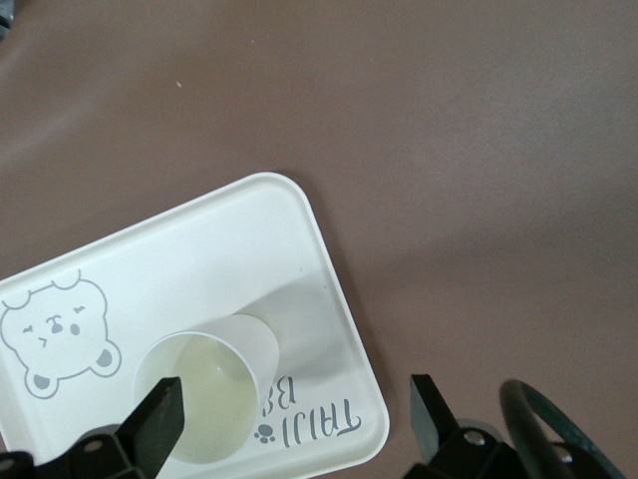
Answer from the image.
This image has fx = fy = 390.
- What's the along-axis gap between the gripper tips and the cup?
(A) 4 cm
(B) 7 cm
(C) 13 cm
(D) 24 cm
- (C)
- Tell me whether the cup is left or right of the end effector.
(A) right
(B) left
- (B)
